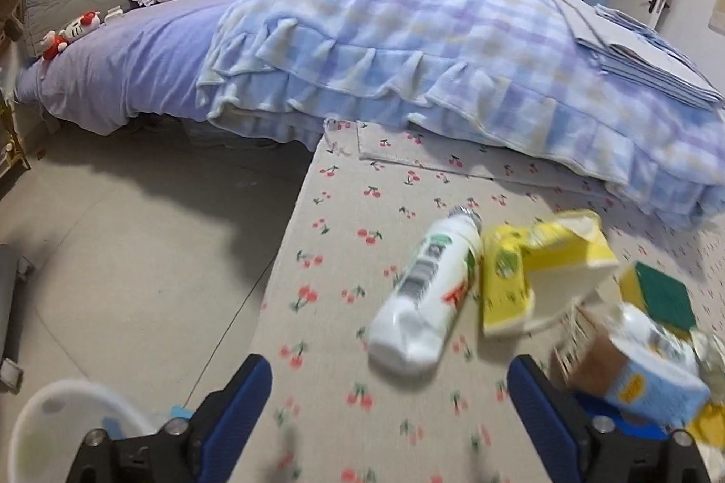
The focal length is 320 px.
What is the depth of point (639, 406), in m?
0.137
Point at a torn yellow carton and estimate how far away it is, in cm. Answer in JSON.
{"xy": [538, 268], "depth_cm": 19.0}
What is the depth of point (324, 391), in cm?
16.2
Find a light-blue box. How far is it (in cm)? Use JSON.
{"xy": [649, 384], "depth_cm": 13.2}
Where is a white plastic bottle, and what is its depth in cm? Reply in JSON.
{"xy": [427, 294], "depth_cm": 16.6}
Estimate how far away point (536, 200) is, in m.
0.286
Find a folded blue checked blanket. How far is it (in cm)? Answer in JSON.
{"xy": [427, 58], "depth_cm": 25.2}
